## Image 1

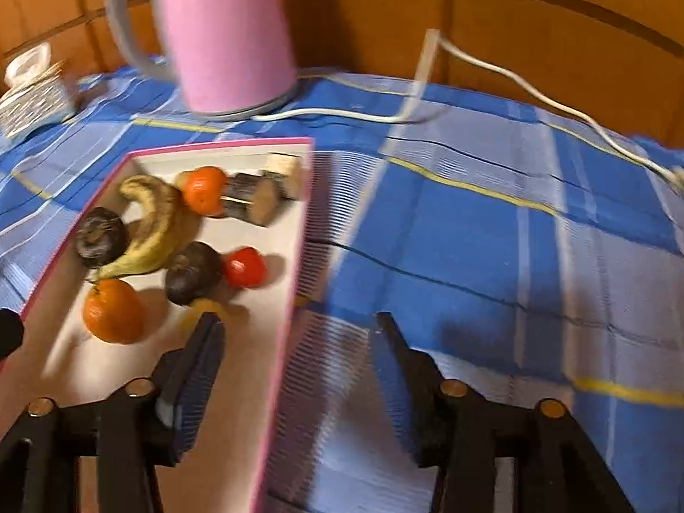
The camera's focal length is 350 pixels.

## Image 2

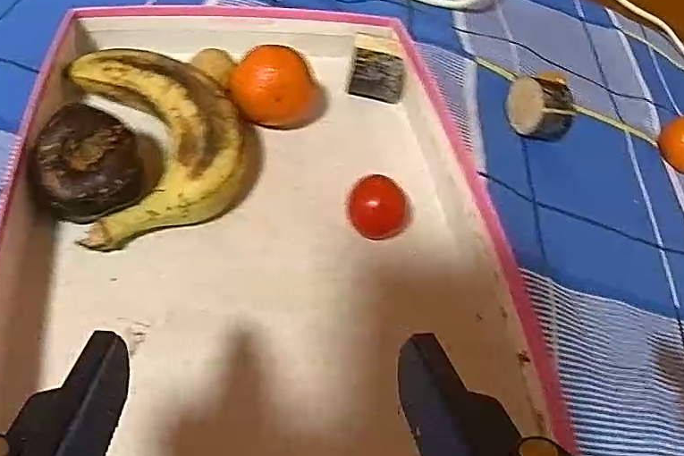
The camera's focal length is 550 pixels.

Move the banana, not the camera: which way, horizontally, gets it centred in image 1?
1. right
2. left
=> 1
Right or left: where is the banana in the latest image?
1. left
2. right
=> 1
